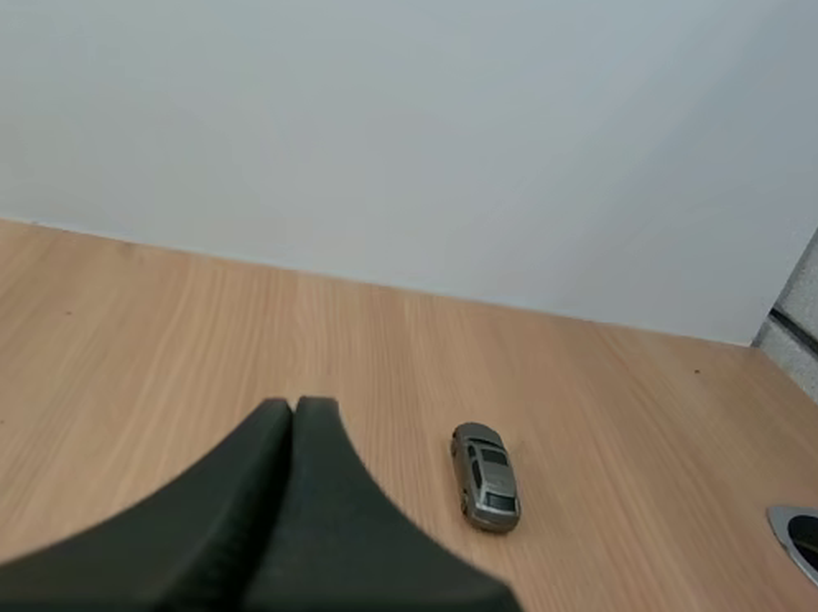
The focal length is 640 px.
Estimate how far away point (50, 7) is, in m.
0.41
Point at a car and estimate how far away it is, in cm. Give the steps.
Pixel: (488, 489)
Endpoints: (458, 482), (513, 472)
Size in the image = sqrt((513 - 458)^2 + (482 - 472)^2) = 56 px
Physical size ≈ 2.8 cm
Depth = focal length * physical size / size in the image = 640 * 2.8 / 56 = 32.0 cm
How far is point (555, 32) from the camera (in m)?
0.43
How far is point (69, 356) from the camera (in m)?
0.36
